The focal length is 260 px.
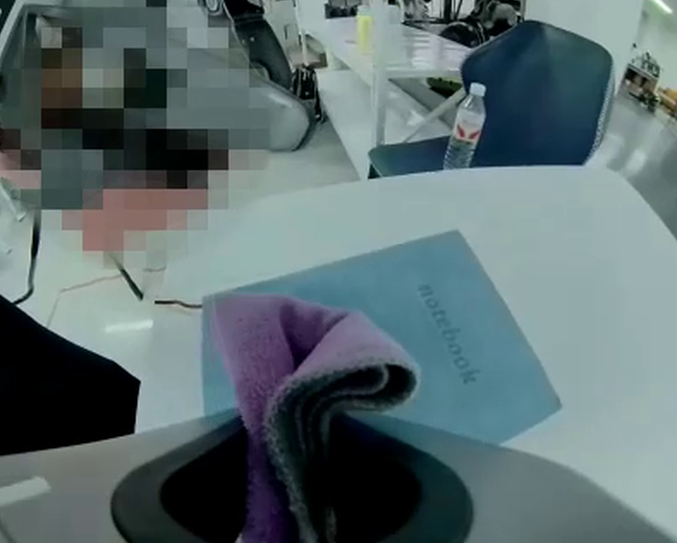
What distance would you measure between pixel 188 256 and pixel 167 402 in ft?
0.434

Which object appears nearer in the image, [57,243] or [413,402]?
[413,402]

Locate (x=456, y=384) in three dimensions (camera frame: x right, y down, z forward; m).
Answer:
(0.073, 0.067, 0.148)

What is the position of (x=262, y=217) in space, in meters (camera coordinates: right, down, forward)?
(-0.073, -0.053, 0.241)

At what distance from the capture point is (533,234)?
0.731 ft

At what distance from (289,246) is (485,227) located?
17.7 centimetres

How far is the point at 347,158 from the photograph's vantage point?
1.524 m

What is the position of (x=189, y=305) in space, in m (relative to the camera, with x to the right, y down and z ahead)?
(-0.118, 0.027, 0.184)

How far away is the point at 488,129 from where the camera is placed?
0.633 m

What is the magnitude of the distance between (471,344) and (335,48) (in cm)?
132.2

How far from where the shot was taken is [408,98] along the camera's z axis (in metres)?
1.556

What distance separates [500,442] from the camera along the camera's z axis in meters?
0.127

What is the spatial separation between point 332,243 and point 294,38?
383.4cm

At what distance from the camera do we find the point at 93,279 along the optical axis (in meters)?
1.029

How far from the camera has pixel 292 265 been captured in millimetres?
205

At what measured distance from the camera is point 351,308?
0.179 meters

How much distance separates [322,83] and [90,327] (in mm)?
2301

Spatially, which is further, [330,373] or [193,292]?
[193,292]

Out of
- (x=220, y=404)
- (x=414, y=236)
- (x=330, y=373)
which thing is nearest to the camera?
(x=330, y=373)

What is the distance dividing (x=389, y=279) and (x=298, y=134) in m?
0.120

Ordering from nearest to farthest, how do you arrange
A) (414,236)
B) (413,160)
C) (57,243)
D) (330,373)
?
(330,373), (414,236), (413,160), (57,243)

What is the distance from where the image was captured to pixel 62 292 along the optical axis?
983mm

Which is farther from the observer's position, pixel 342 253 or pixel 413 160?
pixel 413 160
